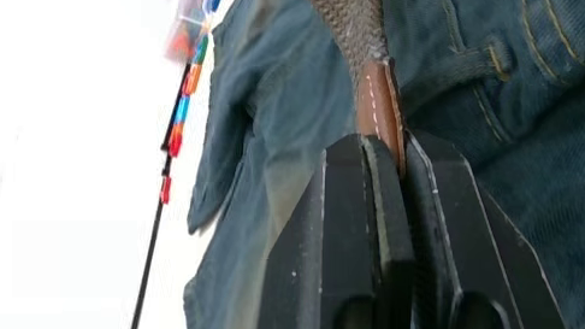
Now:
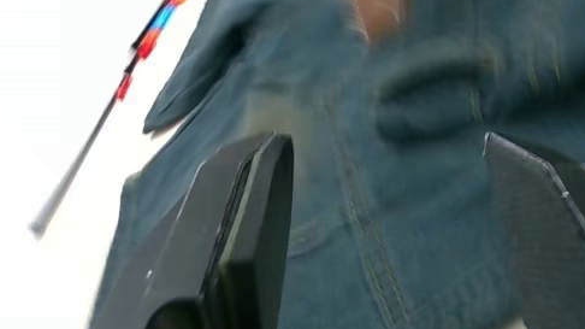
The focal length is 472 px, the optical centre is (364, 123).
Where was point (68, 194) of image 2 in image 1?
[144, 312]
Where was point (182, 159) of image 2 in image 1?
[227, 254]
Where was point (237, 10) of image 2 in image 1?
[234, 86]
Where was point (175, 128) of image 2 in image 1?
[215, 221]
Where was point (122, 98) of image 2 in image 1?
[166, 201]
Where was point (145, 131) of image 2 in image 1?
[190, 232]
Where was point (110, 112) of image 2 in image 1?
[160, 219]
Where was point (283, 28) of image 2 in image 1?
[281, 89]
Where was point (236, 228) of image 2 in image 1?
on the gripper
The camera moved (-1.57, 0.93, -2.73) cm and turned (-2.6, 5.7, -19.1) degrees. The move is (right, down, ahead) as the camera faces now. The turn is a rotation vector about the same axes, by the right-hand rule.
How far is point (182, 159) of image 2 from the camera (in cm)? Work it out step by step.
Same point in image 1: (227, 254)
Lens distortion: small
With the camera's turn undone = (227, 254) rotated by (2.6, -5.7, 19.1) degrees = (143, 175)
Shift in x = 143 - 182 = -39 px
Pixels from centre = 143 - 364 = -221 px
Depth = (focal length * move right - pixels from centre * move ahead) / shift = (472 * (-1.57) - (-221) * (-2.73)) / (-39) = (-741.04 - 603.33) / (-39) = -1344.37 / (-39) = 34.5 cm
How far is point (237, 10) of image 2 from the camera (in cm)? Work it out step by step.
Same point in image 1: (234, 86)
Lens distortion: small
With the camera's turn undone = (234, 86) rotated by (2.6, -5.7, 19.1) degrees = (206, 13)
Shift in x = 206 - 237 = -31 px
Pixels from centre = 206 - 364 = -158 px
Depth = (focal length * move right - pixels from centre * move ahead) / shift = (472 * (-1.57) - (-158) * (-2.73)) / (-31) = (-741.04 - 431.34) / (-31) = -1172.38 / (-31) = 37.8 cm
